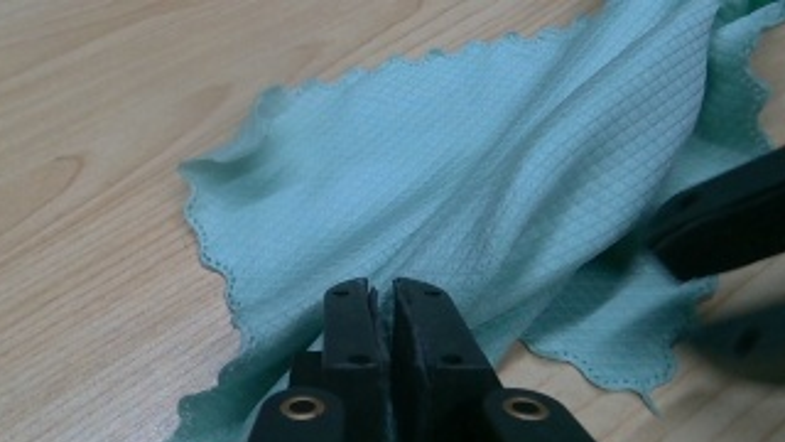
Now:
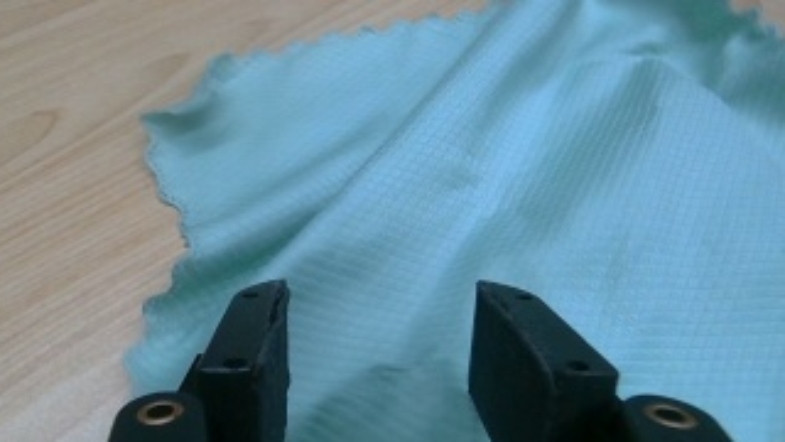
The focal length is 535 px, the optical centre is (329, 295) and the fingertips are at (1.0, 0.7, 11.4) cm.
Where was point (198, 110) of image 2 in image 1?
[245, 156]
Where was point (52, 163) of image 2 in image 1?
[77, 219]
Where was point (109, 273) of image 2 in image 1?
[142, 360]
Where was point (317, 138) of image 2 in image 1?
[384, 185]
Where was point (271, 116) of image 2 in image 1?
[328, 158]
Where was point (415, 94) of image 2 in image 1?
[496, 128]
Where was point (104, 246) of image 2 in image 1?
[136, 324]
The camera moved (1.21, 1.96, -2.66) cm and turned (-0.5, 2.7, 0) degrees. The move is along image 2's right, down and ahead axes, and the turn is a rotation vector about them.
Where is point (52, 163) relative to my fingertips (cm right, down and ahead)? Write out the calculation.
In image 1: (77, 219)
Lens distortion: small
Corrected for the turn = (77, 219) rotated by (0.5, -2.7, 0) degrees = (45, 212)
Shift in y = 212 − 163 = 49 px
Pixels from centre = 212 − 295 = -83 px
Depth = (focal length × move down − pixels from centre × move ahead) ÷ shift = (535 × 1.96 − (-83) × (-2.66)) ÷ 49 = (1048.6 − 220.78) ÷ 49 = 827.82 ÷ 49 = 16.9 cm
Right of the camera = (x − centre x) × depth ÷ focal length = (52 − 329) × 16.9 ÷ 535 = -8.8 cm
Down from the camera = (y − centre y) × depth ÷ focal length = (163 − 295) × 16.9 ÷ 535 = -4.2 cm
From the fingertips = (right, down, depth) − fingertips = (-8.8, -4.2, 16.9) − (1.0, 0.7, 11.4) = (-9.8, -4.9, 5.5) cm
Between the fingers? no
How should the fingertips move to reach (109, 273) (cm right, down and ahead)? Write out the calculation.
In image 1: (142, 360)
Lens distortion: small
Corrected for the turn = (142, 360) rotated by (0.5, -2.7, 0) degrees = (113, 356)
Shift in y = 356 − 273 = 83 px
Pixels from centre = 356 − 295 = 61 px
Depth = (focal length × move down − pixels from centre × move ahead) ÷ shift = (535 × 1.96 − 61 × (-2.66)) ÷ 83 = (1048.6 − (-162.26)) ÷ 83 = 1210.86 ÷ 83 = 14.6 cm
Right of the camera = (x − centre x) × depth ÷ focal length = (109 − 329) × 14.6 ÷ 535 = -6.0 cm
Down from the camera = (y − centre y) × depth ÷ focal length = (273 − 295) × 14.6 ÷ 535 = -0.6 cm
From the fingertips = (right, down, depth) − fingertips = (-6.0, -0.6, 14.6) − (1.0, 0.7, 11.4) = (-7.0, -1.3, 3.2) cm
Between the fingers? no
